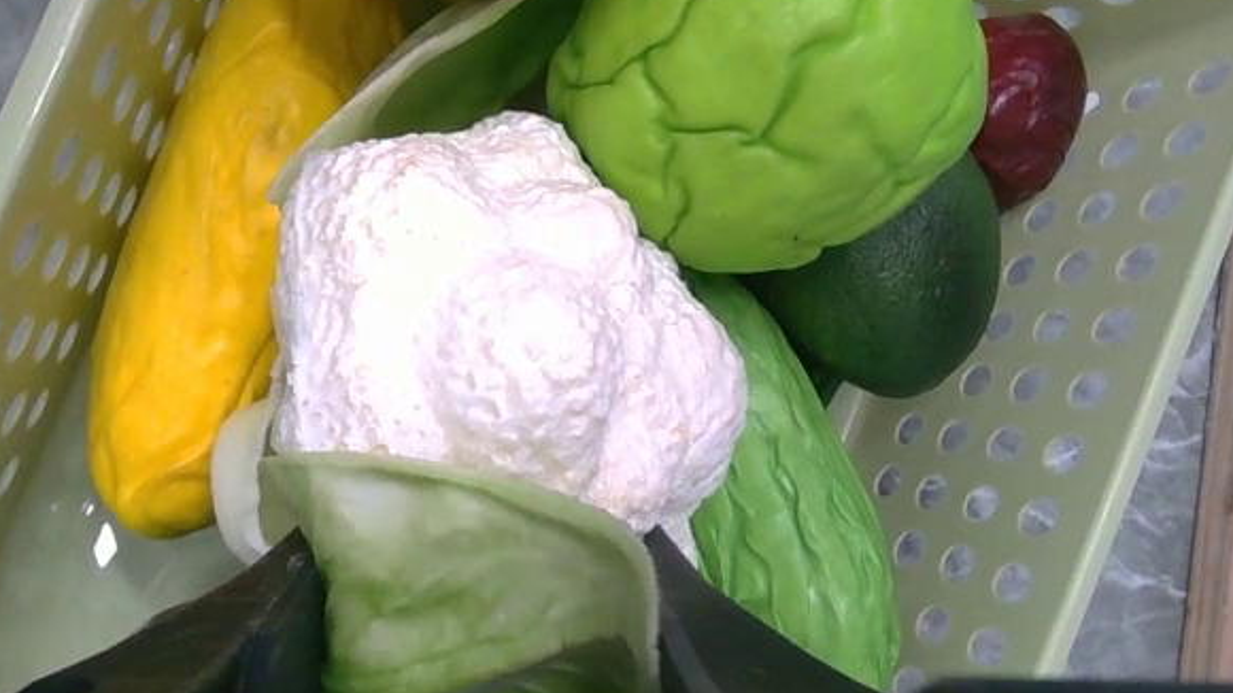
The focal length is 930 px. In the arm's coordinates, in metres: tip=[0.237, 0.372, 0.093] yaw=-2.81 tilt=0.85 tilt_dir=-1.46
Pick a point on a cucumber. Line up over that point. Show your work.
Cucumber: at (787, 528)
Spot straight below the gripper: (489, 521)
Gap right in the image ~ 0.061 m
Gap up in the image ~ -0.006 m
Image right, in the arm's axes = (cos(yaw), sin(yaw)) = (cos(-2.81), sin(-2.81)) = (-0.946, -0.326)
Image up, in the arm's axes = (-sin(yaw), cos(yaw)) = (0.326, -0.946)
Move = gap right * image right + gap up * image up = 0.061 * (-0.946, -0.326) + (-0.006) * (0.326, -0.946) = (-0.060, -0.014) m
New position = tip + move = (0.237, 0.372) + (-0.060, -0.014) = (0.177, 0.358) m
Length of the move = sqrt((-0.060)**2 + (-0.014)**2) = 0.062 m
Already lined up (within 0.02 m)? 0.062 >= 0.02, so no
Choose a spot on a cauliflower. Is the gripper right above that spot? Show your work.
Cauliflower: at (504, 345)
Spot straight below the gripper: (489, 521)
Gap right in the image ~ -0.005 m
Gap up in the image ~ 0.027 m
Image right, in the arm's axes = (cos(yaw), sin(yaw)) = (cos(-2.81), sin(-2.81)) = (-0.946, -0.326)
Image up, in the arm's axes = (-sin(yaw), cos(yaw)) = (0.326, -0.946)
Move = gap right * image right + gap up * image up = -0.005 * (-0.946, -0.326) + 0.027 * (0.326, -0.946) = (0.014, -0.024) m
New position = tip + move = (0.237, 0.372) + (0.014, -0.024) = (0.251, 0.348) m
Length of the move = sqrt(0.014**2 + (-0.024)**2) = 0.028 m
Lined up (within 0.02 m)? 0.028 >= 0.02, so no
